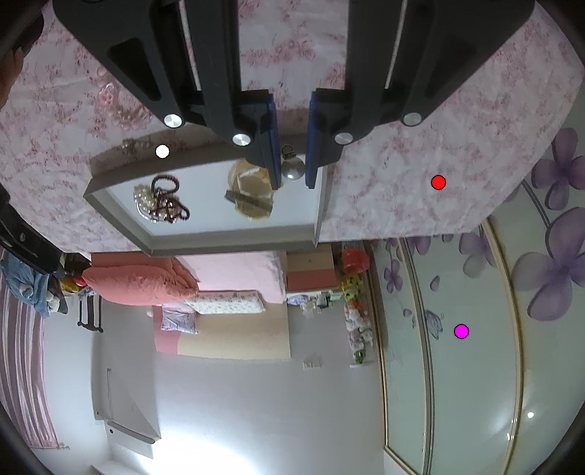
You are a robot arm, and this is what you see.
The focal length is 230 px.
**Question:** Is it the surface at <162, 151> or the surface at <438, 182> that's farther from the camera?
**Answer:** The surface at <438, 182>

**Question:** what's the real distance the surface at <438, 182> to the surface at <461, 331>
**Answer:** 102.5 cm

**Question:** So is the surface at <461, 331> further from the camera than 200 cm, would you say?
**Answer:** No

